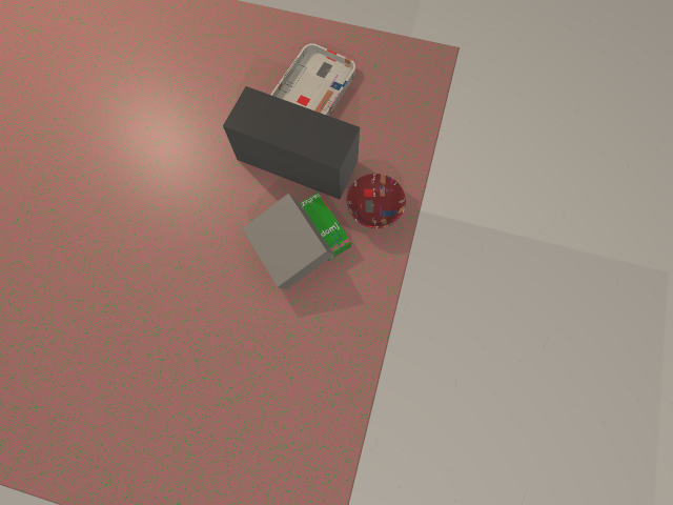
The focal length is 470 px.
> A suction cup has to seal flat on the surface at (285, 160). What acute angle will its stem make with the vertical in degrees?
90 deg
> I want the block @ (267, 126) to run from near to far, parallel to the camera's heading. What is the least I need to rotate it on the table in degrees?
65 deg
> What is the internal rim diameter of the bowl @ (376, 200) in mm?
81 millimetres
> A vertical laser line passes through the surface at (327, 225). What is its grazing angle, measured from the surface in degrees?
90 deg
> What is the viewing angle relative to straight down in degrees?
18 deg
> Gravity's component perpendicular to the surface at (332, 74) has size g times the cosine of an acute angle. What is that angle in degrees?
0 deg
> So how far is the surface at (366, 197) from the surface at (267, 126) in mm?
173 millimetres
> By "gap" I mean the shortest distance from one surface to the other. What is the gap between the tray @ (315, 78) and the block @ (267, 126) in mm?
23 millimetres
